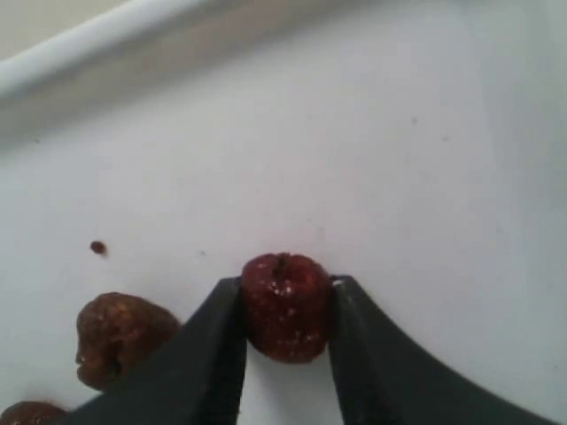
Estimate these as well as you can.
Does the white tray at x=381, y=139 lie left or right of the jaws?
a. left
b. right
b
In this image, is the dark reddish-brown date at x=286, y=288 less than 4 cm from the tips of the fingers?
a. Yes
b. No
a
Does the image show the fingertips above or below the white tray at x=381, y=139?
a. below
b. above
a
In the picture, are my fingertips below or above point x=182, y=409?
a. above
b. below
a
